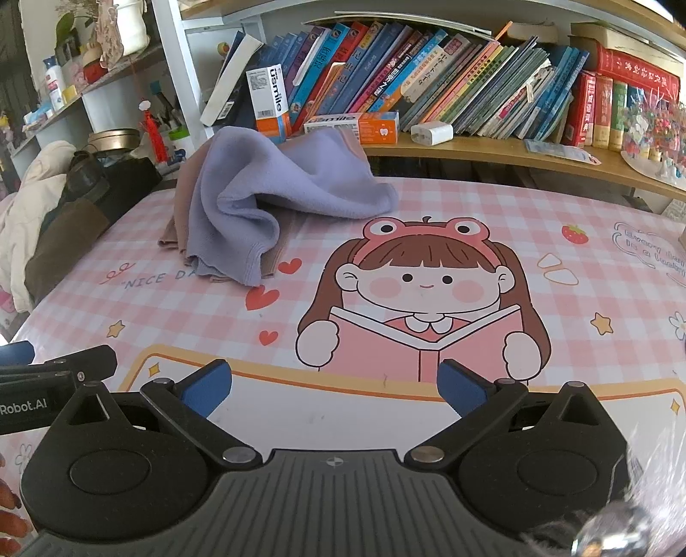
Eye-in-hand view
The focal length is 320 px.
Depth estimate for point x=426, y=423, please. around 185 mm
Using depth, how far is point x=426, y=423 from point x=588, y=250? around 273 mm
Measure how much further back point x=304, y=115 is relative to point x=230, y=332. around 223 mm
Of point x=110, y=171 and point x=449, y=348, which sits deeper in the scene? point x=110, y=171
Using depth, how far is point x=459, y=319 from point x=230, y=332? around 194 mm
